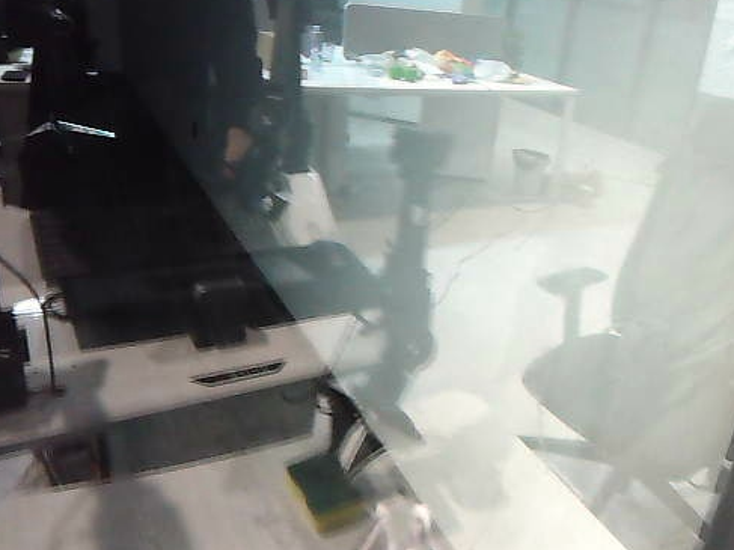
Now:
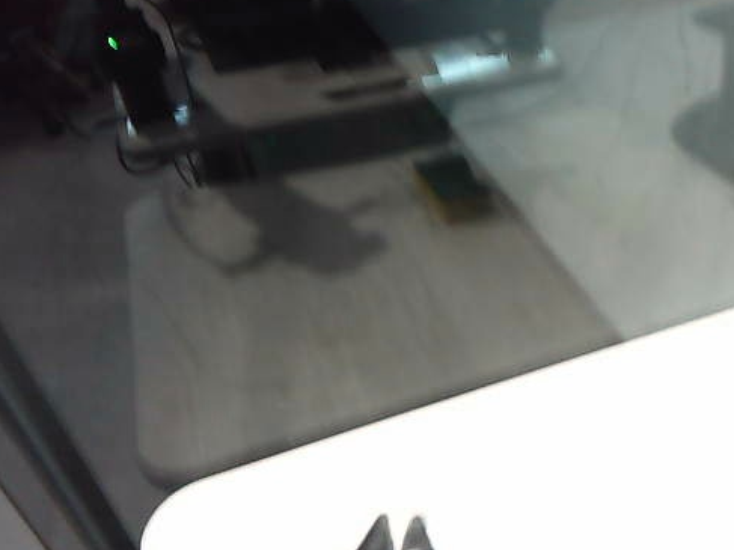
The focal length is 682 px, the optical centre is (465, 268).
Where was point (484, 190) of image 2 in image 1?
[357, 495]
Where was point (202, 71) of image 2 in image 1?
[66, 348]
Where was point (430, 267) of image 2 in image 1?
out of view
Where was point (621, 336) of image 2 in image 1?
out of view
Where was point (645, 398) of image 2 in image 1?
out of view
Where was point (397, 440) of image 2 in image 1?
out of view
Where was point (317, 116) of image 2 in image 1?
[187, 406]
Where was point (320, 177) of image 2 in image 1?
[186, 478]
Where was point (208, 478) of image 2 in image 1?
out of view
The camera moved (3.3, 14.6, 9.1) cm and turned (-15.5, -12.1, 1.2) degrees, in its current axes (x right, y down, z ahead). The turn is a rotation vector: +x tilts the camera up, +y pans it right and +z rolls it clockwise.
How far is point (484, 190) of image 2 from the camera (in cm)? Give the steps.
In image 1: (357, 495)
Lens distortion: small
Corrected for the turn = (357, 495) rotated by (15.5, 12.1, -1.2) degrees = (507, 301)
Shift in y = 301 - 190 = 111 px
Pixels from centre = 301 - 268 = 33 px
Depth = (focal length * move down - pixels from centre * move ahead) / shift = (682 * 14.6 - 33 * 9.1) / 111 = (9957.2 - 300.3) / 111 = 9656.9 / 111 = 87.0 cm
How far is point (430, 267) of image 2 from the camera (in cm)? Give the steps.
In image 1: out of view, so can't triangulate
Estimated depth: about 76.3 cm
